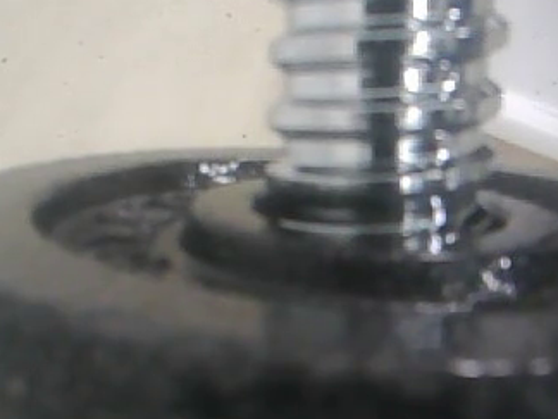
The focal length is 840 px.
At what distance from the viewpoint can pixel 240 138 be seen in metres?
0.293

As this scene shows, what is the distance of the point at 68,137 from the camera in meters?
0.324

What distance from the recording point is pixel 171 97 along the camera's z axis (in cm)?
31.0

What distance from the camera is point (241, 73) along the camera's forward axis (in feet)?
1.014

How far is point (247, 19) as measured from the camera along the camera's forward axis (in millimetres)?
315

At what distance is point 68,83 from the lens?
330mm

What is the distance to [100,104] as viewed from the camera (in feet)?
1.050

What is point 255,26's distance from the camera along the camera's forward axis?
0.314m

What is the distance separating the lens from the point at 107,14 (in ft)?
1.109
